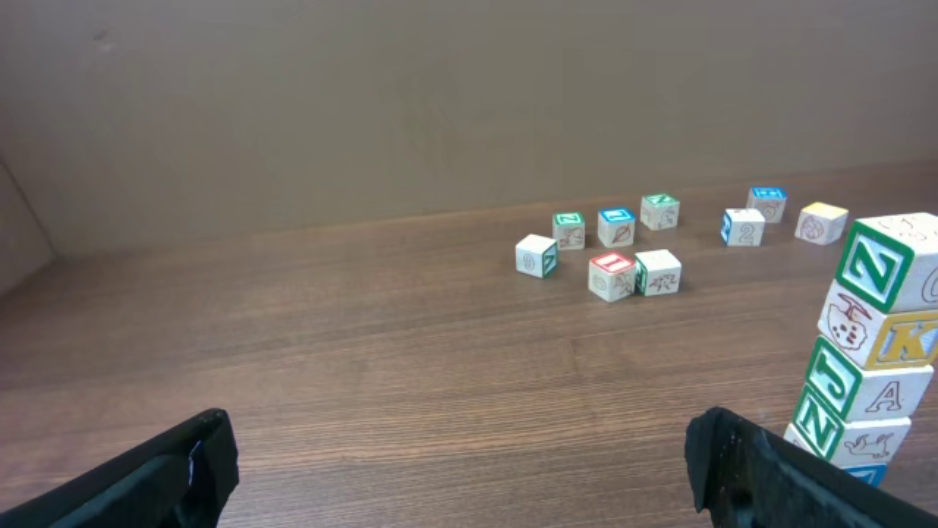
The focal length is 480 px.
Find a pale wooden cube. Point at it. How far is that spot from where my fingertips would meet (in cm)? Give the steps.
Where the fingertips would meet: at (467, 433), depth ≈ 9.5 cm
Pale wooden cube: at (822, 220), depth ≈ 46.0 cm
Forward = object depth - fingertip depth = 46.0 - 9.5 = 36.5 cm
Right of the fingertips ≈ 34.3 cm
Down from the fingertips ≈ -7.7 cm
Straight-line distance = √(forward² + right² + down²) = √(36.5² + 34.3² + (-7.7)²) = 50.7 cm
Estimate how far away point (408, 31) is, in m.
0.526
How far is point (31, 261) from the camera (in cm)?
60.1
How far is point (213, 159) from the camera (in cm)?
58.7
